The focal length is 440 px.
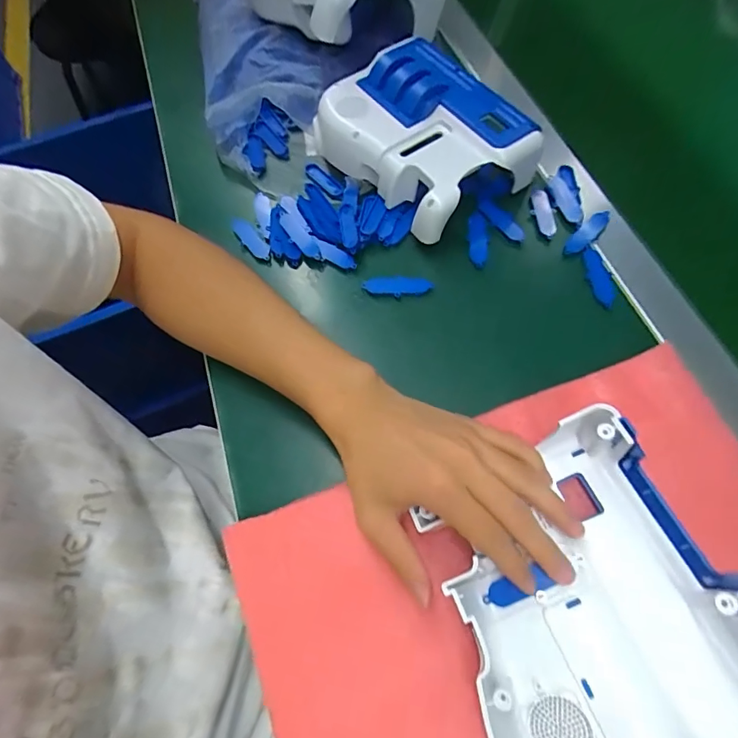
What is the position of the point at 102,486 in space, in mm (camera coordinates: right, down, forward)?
(-176, 78, 291)

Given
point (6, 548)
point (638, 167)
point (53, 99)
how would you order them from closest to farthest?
point (6, 548), point (638, 167), point (53, 99)

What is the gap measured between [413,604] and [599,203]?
411mm

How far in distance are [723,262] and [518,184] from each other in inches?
33.64

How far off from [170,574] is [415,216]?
1.143 feet

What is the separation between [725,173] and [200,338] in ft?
3.72

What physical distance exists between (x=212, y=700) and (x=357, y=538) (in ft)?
0.59

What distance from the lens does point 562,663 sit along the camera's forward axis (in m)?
0.24

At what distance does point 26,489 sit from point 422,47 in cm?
44.4

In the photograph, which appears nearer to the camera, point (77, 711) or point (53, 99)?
point (77, 711)

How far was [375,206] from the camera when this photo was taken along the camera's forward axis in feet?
1.32

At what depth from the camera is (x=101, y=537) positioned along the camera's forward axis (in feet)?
0.96

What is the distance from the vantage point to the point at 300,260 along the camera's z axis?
392mm

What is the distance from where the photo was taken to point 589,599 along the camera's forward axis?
0.25 m

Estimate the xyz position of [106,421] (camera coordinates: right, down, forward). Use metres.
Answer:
(-0.180, 0.037, 0.302)

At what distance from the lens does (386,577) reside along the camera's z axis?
0.919 ft

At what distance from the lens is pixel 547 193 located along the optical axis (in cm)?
40.1

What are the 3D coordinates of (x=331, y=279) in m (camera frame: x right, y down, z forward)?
(-0.033, -0.080, 0.394)

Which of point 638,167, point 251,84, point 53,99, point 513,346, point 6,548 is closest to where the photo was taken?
point 6,548

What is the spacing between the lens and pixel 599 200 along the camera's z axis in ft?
1.46

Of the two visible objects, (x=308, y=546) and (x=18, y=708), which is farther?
(x=308, y=546)

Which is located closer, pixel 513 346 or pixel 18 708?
pixel 18 708

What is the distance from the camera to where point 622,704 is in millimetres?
224
